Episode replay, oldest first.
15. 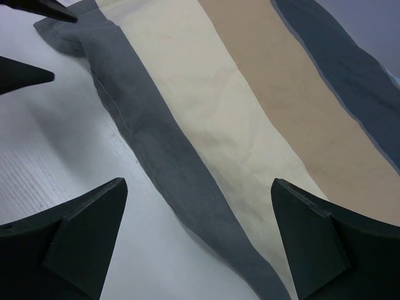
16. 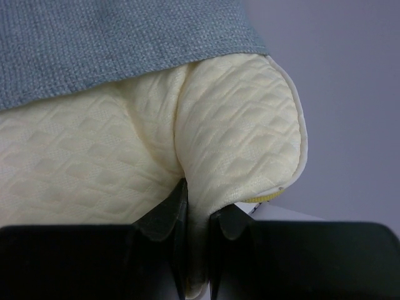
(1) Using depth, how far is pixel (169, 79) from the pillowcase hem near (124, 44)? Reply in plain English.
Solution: Around 1.6 inches, point to point.
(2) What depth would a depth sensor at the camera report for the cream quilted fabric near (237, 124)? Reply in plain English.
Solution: 5.2 inches.
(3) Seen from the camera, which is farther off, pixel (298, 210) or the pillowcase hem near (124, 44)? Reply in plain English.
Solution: Pixel (298, 210) lies farther out.
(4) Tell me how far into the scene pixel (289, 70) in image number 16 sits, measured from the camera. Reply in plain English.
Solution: About 21.3 inches.
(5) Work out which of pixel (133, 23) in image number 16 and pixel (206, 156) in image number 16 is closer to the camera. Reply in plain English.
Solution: Pixel (206, 156) in image number 16 is nearer the lens.
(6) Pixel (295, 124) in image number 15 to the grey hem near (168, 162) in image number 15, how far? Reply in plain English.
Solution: Around 7.1 inches.
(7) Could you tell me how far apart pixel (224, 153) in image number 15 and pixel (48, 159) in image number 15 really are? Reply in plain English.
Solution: Just about 9.5 inches.
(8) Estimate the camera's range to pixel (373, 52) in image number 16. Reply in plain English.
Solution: About 16.7 inches.
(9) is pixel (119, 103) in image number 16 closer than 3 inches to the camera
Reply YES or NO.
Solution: NO
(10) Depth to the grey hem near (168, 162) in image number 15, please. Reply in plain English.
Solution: Roughly 12.8 inches from the viewpoint.
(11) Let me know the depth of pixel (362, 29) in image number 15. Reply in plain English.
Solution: I'd estimate 19.4 inches.
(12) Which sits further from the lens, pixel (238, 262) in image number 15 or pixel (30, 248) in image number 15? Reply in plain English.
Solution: Looks like pixel (238, 262) in image number 15.
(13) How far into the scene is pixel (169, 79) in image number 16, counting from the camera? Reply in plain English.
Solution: Estimated at 6.5 inches.
